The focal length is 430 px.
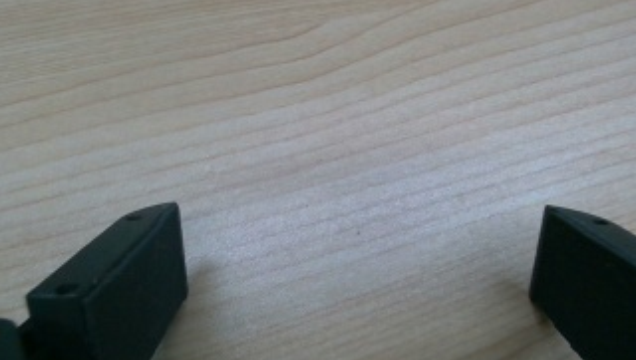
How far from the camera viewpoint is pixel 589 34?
5.70 inches

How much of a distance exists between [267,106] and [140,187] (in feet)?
0.142

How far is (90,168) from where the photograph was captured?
4.78 inches

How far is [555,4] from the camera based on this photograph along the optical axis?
0.498 ft

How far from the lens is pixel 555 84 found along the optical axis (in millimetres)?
135

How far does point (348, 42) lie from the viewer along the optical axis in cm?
14.2

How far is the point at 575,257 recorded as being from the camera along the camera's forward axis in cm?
7.8

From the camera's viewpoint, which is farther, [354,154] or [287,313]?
[354,154]

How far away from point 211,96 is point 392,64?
0.057m

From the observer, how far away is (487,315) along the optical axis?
10.3 centimetres

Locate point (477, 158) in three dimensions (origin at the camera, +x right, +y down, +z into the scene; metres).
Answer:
(0.046, -0.006, 0.123)

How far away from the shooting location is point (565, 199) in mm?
117

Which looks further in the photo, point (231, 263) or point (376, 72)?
point (376, 72)

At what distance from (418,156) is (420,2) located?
0.061 metres

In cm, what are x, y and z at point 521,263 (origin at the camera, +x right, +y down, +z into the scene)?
(5.2, 2.1, 10.9)

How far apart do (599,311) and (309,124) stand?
8.5cm

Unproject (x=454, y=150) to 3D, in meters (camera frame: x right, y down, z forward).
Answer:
(0.039, -0.008, 0.125)

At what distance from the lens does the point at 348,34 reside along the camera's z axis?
0.144m

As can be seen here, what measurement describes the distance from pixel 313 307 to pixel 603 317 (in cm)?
6.0

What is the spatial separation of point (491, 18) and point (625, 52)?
4.3 centimetres

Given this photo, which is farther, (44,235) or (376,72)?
(376,72)
